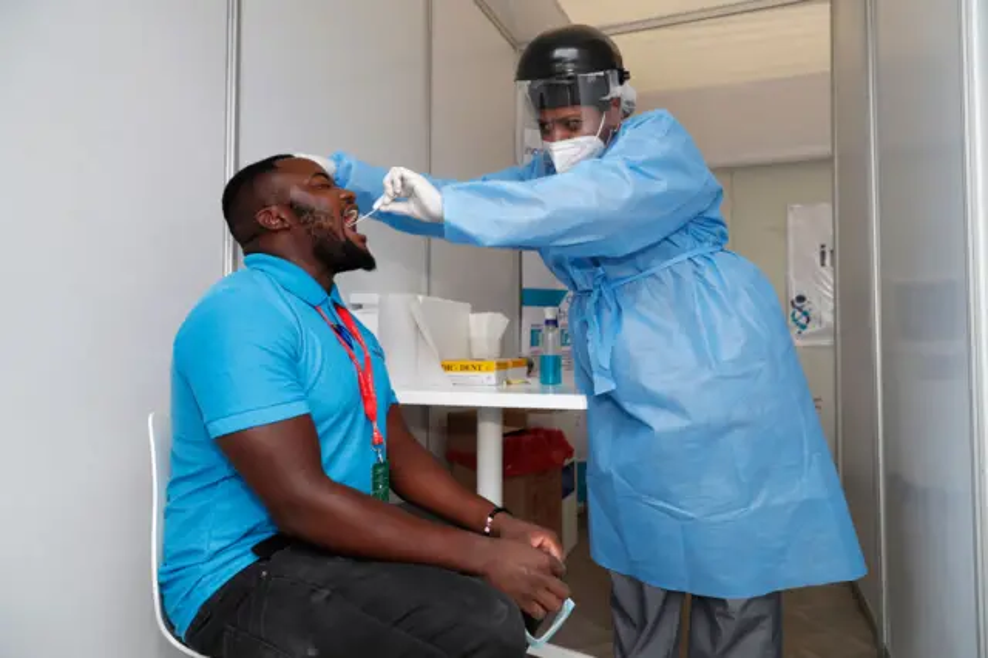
0.1 metres wide hole, the clear face shield seen at (x=570, y=118) pass or not
Format: JSON
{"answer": false}
The id badge on lanyard seen at (x=365, y=396) or the black helmet seen at (x=570, y=54), farther from camera? Format: JSON
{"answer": "black helmet"}
how far is it the black helmet seen at (x=570, y=54) to the id badge on lanyard seen at (x=365, y=396)
Answer in metres. Format: JSON
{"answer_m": 0.94}
